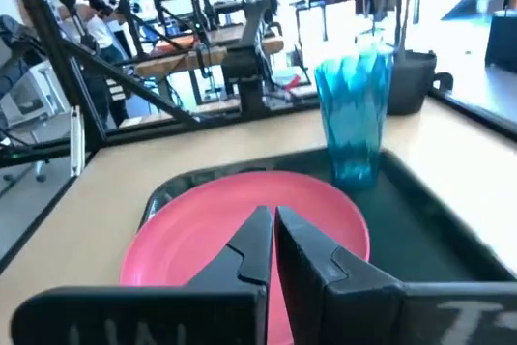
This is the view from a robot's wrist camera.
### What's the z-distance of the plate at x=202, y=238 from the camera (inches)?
15.0

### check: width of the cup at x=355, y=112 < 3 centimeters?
no

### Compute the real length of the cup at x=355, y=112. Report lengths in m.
0.170

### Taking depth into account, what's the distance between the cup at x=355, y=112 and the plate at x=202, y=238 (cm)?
23.6

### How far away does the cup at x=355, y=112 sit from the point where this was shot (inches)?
14.4

